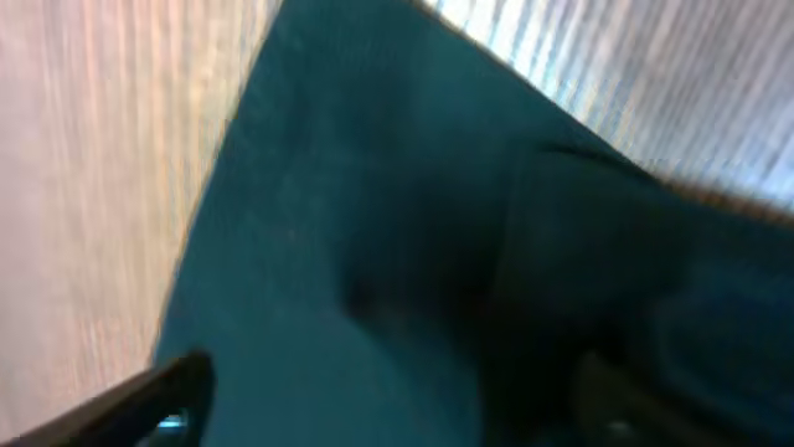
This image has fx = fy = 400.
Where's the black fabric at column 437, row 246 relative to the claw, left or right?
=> Right.
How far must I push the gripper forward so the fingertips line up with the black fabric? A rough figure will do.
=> 0.04 m.
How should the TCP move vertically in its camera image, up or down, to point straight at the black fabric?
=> Up.
